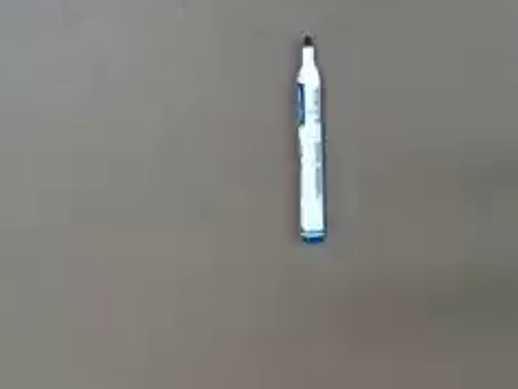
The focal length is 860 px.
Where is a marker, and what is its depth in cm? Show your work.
Position in the image: (310, 150)
Edges: (308, 36), (313, 242)
Apparent size = √((313 − 308)² + (242 − 36)²) = 206 px
Physical size ≈ 13.8 cm
Depth = focal length × physical size / apparent size = 860 × 13.8 / 206 = 57.6 cm
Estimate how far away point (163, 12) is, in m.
0.569
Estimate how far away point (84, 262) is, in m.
0.599
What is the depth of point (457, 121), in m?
0.570
